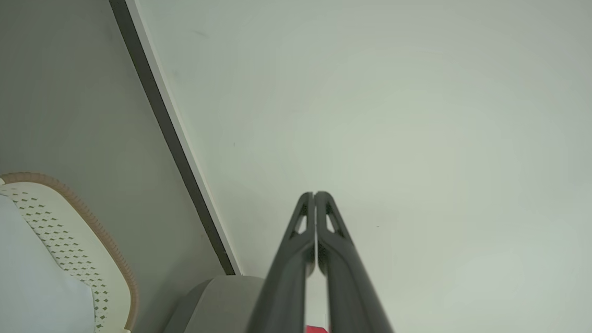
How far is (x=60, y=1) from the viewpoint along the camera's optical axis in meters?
0.490

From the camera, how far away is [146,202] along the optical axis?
2.180 feet

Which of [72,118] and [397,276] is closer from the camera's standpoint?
[72,118]

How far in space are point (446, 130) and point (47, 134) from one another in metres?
0.847

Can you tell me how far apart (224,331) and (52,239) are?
39.7 centimetres

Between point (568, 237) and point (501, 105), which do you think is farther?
point (568, 237)

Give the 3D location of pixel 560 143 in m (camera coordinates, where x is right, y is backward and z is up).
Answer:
(0.692, -0.607, 0.063)

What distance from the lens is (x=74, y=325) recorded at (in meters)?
0.389

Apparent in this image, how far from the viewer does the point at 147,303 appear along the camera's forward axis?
0.624 m

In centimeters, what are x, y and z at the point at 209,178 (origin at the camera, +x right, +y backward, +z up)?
(-26.9, -80.4, -3.7)

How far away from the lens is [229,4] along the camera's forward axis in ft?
1.896

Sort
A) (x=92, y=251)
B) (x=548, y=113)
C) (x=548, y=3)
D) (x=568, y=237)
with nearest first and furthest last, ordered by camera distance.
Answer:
(x=92, y=251) → (x=548, y=3) → (x=548, y=113) → (x=568, y=237)

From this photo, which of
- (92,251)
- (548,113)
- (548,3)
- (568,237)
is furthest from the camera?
(568,237)

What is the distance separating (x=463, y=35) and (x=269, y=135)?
1.682 ft

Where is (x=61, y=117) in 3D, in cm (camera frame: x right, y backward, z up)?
(-43.4, -47.9, 9.0)

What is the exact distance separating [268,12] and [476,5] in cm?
44.3

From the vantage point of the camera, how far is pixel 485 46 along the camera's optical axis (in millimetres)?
542

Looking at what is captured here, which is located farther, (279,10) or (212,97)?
(212,97)

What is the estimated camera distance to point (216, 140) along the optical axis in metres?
0.739

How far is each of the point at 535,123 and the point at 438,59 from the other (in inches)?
12.20

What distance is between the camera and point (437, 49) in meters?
0.560

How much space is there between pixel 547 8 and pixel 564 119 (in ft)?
0.901

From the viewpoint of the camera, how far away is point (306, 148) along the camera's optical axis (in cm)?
71.4
